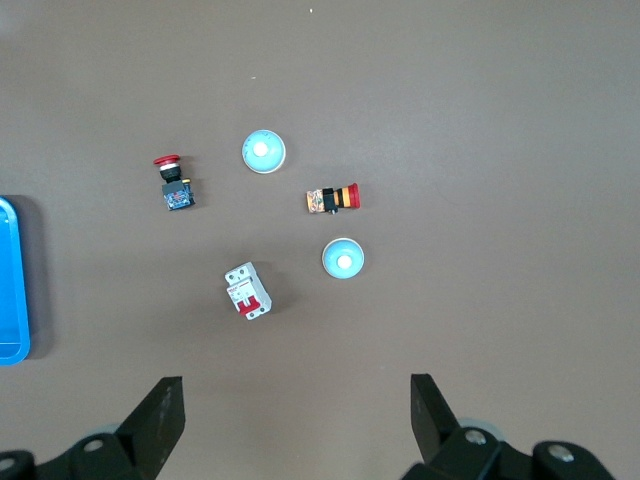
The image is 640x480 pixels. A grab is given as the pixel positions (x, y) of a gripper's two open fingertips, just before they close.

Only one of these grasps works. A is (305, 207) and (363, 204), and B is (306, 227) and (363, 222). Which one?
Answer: A

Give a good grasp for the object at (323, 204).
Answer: [[330, 181], [336, 218]]

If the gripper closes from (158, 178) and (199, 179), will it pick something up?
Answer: Yes

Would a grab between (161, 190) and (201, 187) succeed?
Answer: Yes

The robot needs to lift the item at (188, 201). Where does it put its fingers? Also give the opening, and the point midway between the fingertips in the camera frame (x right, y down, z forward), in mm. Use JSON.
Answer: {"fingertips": [[160, 187], [198, 177]], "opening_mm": 59, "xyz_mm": [-216, -90, 584]}

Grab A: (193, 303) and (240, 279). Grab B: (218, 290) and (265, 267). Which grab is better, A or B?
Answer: B

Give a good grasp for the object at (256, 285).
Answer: [[231, 304], [264, 277]]

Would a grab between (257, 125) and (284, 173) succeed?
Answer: Yes

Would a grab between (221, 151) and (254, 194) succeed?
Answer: No

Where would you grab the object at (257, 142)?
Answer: [[249, 175], [280, 129]]

